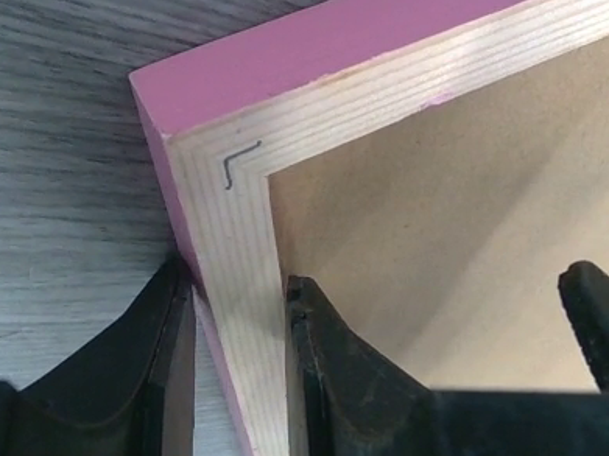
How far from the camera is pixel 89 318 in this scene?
0.146 m

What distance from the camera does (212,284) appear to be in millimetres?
131

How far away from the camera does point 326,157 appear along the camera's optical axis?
0.135 m

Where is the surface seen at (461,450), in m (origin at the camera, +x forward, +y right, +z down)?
(0.044, 0.010, 0.014)

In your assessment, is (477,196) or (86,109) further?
(477,196)

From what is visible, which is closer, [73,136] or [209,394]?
[73,136]

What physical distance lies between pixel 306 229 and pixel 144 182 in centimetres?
3.8

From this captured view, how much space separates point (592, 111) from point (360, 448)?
135 millimetres

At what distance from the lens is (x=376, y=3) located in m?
0.118

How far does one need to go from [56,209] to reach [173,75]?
1.38 inches

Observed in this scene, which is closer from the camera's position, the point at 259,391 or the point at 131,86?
the point at 131,86

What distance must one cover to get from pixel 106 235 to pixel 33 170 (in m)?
0.023

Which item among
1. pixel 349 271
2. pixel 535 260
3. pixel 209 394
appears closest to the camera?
pixel 349 271

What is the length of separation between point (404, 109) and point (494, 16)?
0.022 metres

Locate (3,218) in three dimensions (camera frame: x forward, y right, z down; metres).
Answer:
(0.117, -0.054, -0.002)

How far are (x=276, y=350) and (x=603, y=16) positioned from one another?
9.9 cm

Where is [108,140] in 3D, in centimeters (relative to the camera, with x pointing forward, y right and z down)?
(11.7, -3.5, -1.6)

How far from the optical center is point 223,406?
200 millimetres

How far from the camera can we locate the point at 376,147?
0.140m

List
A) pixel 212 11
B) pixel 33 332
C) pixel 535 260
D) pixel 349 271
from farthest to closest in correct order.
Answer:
pixel 535 260 → pixel 349 271 → pixel 33 332 → pixel 212 11

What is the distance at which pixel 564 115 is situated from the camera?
0.166 m

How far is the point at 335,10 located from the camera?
117 millimetres

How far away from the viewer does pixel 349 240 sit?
157 mm
